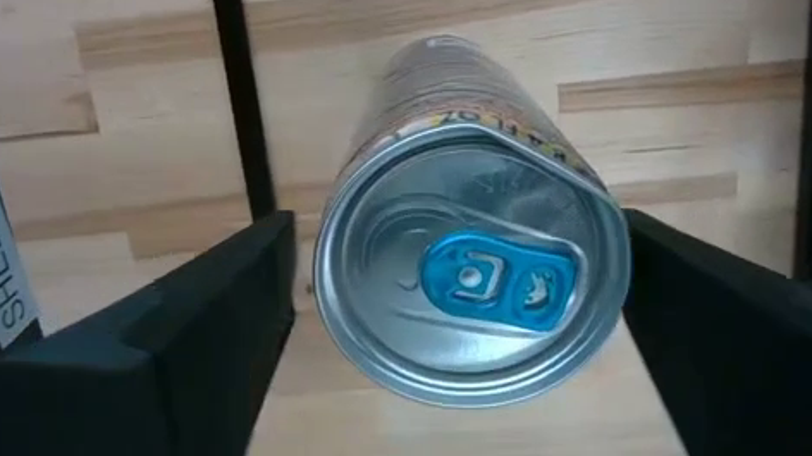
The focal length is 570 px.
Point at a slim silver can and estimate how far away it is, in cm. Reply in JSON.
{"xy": [473, 243], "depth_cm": 9.1}
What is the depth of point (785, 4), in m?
0.213
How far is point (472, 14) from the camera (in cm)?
21.6
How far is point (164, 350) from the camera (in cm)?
6.0
